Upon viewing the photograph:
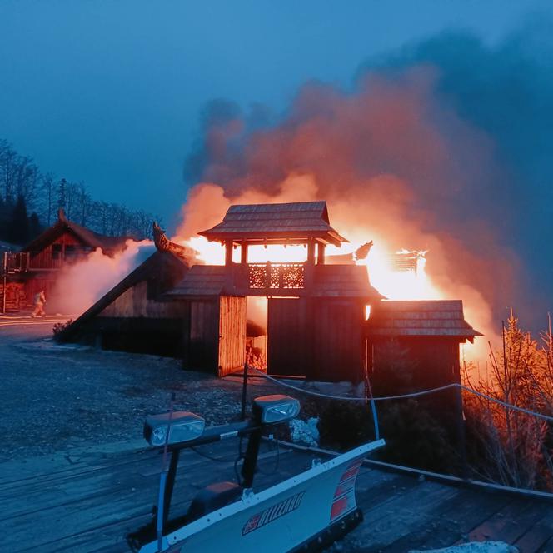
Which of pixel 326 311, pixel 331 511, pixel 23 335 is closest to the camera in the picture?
pixel 331 511

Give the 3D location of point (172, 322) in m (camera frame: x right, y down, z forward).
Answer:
(-4.35, 1.94, 19.61)

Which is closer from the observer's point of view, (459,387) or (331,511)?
(331,511)

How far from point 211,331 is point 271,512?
13.6m

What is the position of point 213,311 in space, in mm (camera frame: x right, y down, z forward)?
(-2262, 1273, 16828)

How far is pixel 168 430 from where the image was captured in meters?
3.04

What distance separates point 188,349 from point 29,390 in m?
6.00

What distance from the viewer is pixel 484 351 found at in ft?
130

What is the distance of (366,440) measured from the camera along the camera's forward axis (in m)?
9.95

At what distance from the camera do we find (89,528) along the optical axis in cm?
432

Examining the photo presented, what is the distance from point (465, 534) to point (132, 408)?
8314 millimetres

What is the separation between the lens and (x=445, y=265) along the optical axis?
185 feet

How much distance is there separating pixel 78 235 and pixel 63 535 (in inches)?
1616

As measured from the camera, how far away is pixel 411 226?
167 feet

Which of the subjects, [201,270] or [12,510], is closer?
[12,510]

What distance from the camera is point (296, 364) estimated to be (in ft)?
53.0

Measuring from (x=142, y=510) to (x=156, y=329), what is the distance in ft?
51.0

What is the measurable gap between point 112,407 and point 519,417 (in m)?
9.57

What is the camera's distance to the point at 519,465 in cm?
993

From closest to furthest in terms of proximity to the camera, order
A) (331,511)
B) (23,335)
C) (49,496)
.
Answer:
1. (331,511)
2. (49,496)
3. (23,335)

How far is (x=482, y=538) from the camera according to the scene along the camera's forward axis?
13.6 feet

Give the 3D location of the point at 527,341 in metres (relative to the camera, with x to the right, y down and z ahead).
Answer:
(11.01, 2.87, 20.50)

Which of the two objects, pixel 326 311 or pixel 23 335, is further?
pixel 23 335
